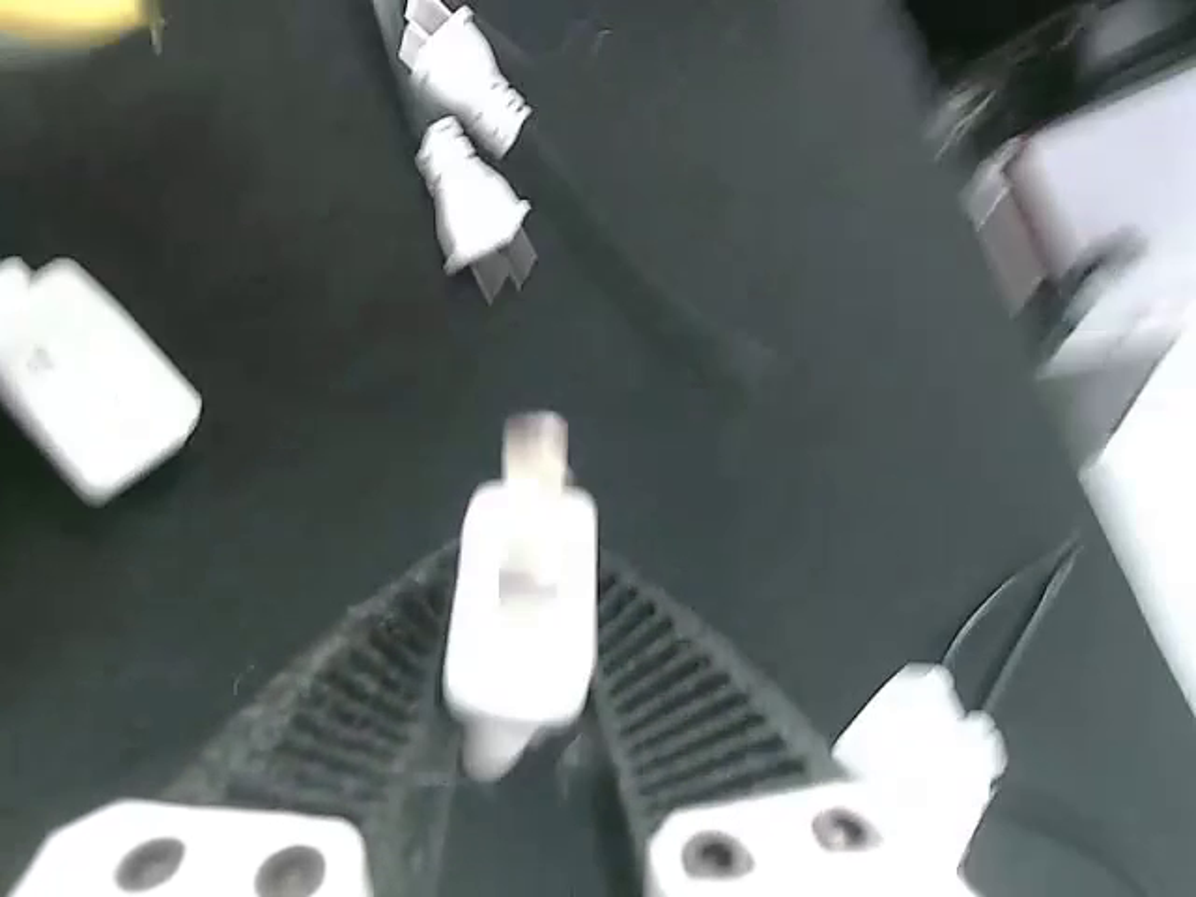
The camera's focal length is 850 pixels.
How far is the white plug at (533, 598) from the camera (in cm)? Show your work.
Physical span ≈ 1.7 cm
Endpoints: (457, 588), (594, 607)
Span in pixels = √((594 − 457)² + (607 − 588)²) = 138 px
Distance = focal length × physical span ÷ span in pixels = 850 × 1.7 ÷ 138 = 10.5 cm
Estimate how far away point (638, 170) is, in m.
0.321
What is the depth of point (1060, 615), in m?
0.411
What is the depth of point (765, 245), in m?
0.350
